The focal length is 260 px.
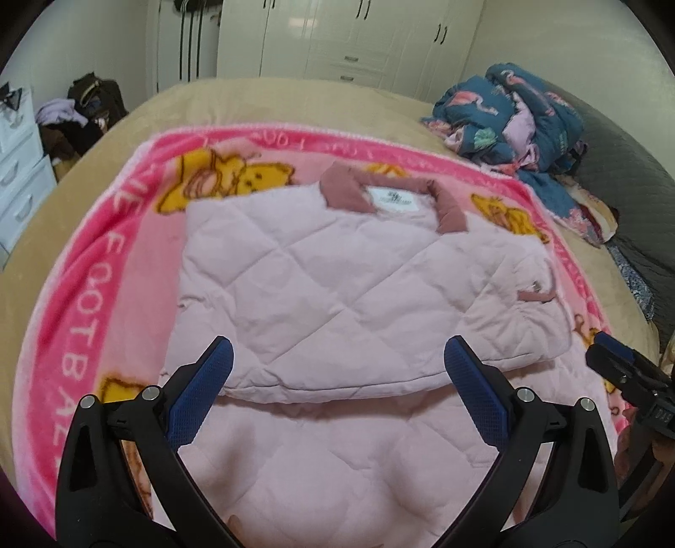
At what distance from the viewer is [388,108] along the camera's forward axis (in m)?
0.991

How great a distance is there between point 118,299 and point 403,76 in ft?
9.051

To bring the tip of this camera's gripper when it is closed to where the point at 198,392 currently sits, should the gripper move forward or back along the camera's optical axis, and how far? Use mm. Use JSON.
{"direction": "back", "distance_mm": 54}

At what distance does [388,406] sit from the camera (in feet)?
0.618

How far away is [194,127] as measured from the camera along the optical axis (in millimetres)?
487

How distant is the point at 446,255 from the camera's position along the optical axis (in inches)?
9.70

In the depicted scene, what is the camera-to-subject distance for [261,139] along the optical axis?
45.5cm

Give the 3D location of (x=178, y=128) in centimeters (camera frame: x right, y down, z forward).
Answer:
(-42.2, -37.2, 52.2)

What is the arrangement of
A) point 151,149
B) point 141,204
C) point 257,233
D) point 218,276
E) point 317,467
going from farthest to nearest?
point 151,149, point 141,204, point 257,233, point 218,276, point 317,467

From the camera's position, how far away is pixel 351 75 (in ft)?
6.337

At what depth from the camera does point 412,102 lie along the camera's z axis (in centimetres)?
121.7

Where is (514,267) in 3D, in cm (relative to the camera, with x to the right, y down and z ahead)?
(21.8, -0.1, 26.6)

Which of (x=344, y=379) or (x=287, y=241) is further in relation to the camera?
(x=287, y=241)

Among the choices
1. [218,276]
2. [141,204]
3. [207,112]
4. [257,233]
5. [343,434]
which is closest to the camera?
[343,434]

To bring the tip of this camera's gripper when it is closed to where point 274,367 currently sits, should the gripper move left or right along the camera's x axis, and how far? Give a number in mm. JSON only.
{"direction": "left", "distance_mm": 41}

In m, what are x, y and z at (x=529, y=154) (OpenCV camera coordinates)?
(0.754, -0.447, 0.739)

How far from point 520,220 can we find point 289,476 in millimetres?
656

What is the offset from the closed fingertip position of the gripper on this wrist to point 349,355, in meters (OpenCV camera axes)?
(0.009, 0.024, 0.040)

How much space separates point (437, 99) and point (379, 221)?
2822mm

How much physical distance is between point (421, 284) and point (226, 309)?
0.527ft

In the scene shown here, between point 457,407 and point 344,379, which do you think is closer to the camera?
point 344,379

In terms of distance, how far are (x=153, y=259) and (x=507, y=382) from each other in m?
0.338

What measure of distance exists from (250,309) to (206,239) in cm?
8.0

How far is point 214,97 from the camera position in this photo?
743 millimetres

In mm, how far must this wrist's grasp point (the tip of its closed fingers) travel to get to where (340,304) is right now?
63

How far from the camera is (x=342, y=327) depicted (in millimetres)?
182
